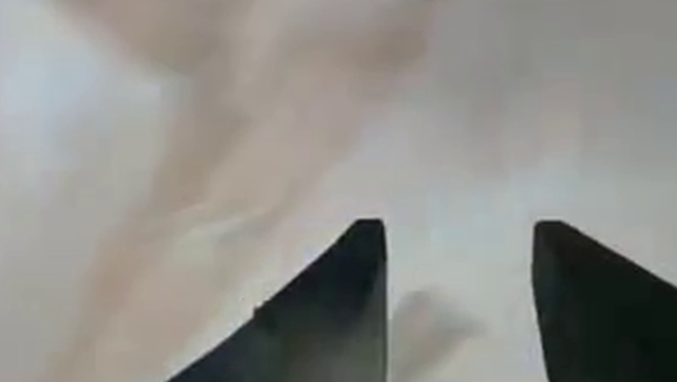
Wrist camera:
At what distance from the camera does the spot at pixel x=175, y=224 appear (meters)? About 0.158 m.
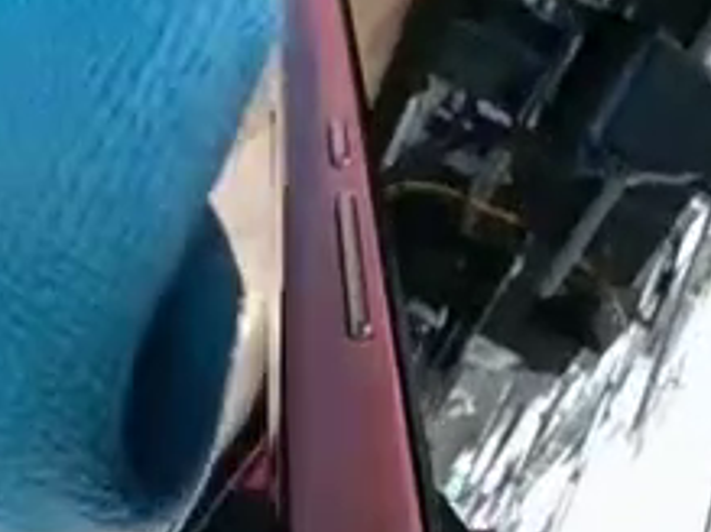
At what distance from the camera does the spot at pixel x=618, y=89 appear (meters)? About 0.608 m.
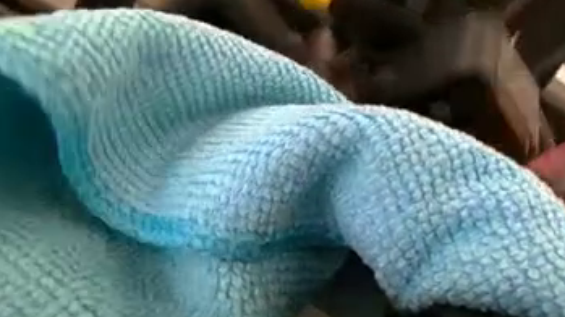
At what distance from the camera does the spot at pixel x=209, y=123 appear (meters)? About 0.100 m.
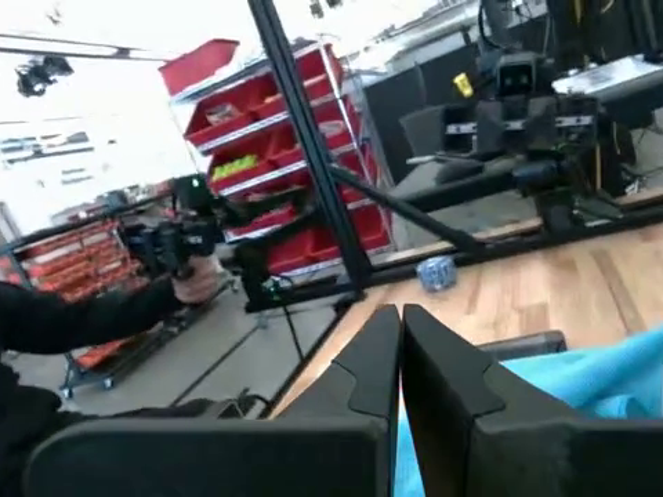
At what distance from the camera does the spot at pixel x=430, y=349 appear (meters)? About 0.079 m.
